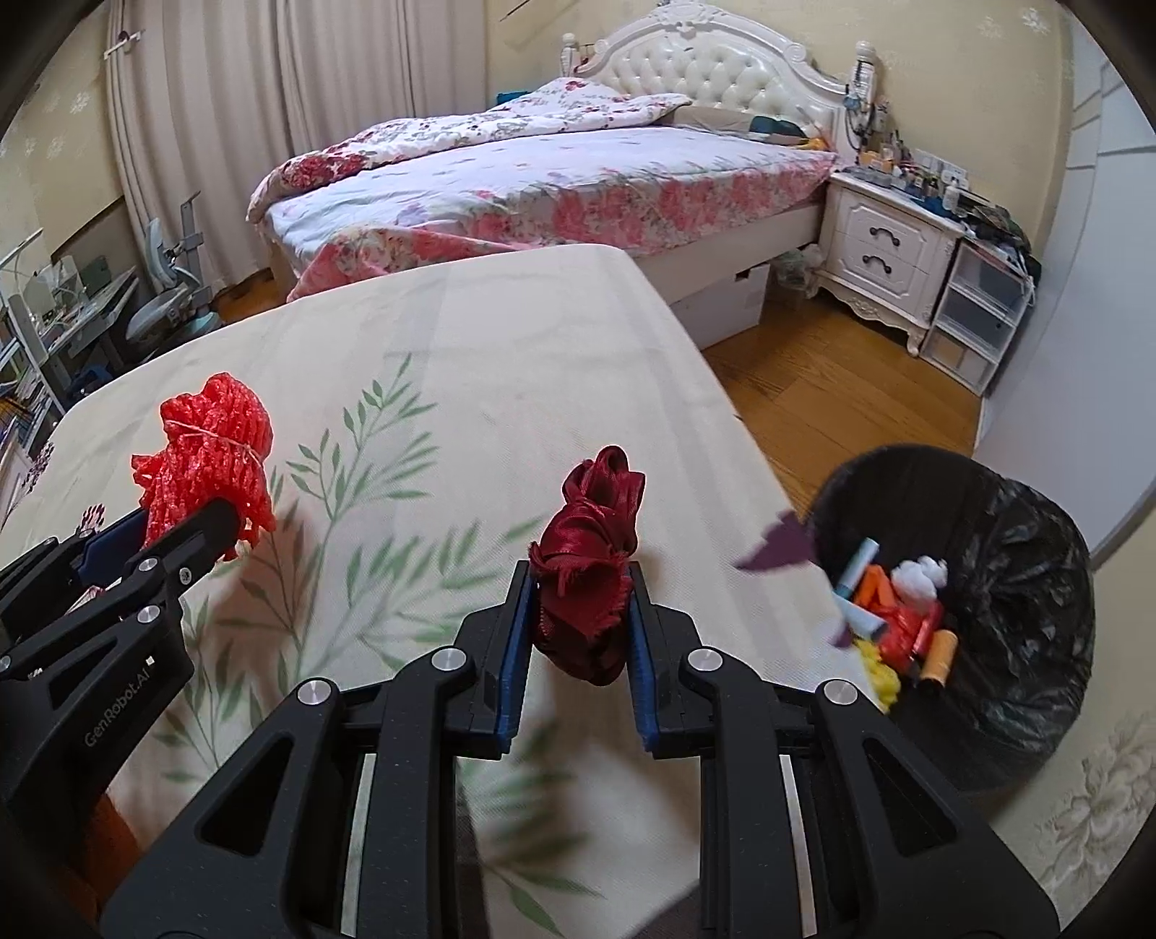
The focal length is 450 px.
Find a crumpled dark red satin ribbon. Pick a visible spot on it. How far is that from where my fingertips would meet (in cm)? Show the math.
Where the fingertips would meet: pixel (584, 589), depth ≈ 12.9 cm
Crumpled dark red satin ribbon: pixel (597, 550), depth ≈ 10.6 cm
Forward = object depth − fingertip depth = 10.6 − 12.9 = -2.3 cm
Right of the fingertips ≈ 0.3 cm
Down from the fingertips ≈ -1.6 cm
Total distance = √(forward² + right² + down²) = √((-2.3)² + 0.3² + (-1.6)²) = 2.8 cm
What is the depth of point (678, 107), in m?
1.431
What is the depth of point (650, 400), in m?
0.208
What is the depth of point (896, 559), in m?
0.286
